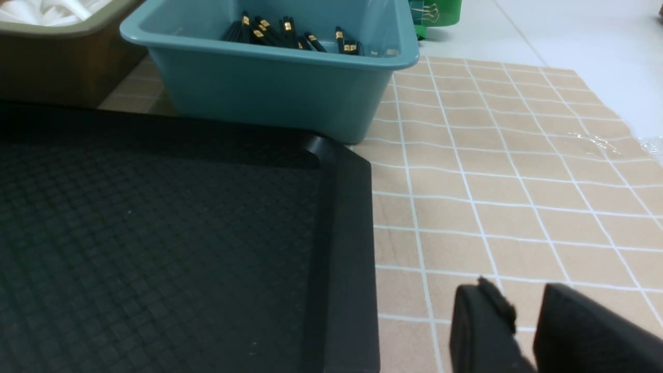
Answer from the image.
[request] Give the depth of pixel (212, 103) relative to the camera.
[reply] 41.0 centimeters
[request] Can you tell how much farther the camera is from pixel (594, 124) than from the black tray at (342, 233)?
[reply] 23.2 centimeters
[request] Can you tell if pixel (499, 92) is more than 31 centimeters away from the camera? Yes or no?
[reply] Yes
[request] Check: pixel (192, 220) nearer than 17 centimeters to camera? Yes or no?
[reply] No
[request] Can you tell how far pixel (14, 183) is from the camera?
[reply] 34.5 centimeters
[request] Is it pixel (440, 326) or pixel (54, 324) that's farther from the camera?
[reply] Pixel (440, 326)
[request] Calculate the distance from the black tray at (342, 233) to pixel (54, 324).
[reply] 16.9 centimeters
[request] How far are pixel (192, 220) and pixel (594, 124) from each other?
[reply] 44.9 centimeters
